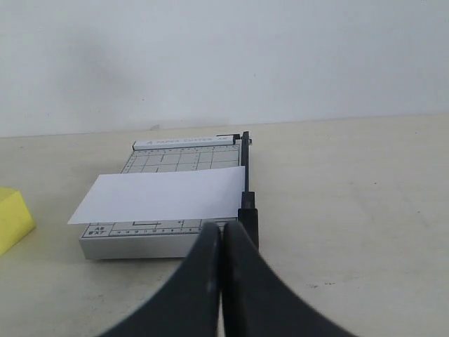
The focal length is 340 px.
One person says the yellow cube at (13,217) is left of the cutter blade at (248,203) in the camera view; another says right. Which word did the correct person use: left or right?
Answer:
left
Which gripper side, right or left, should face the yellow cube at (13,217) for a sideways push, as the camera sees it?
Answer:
left
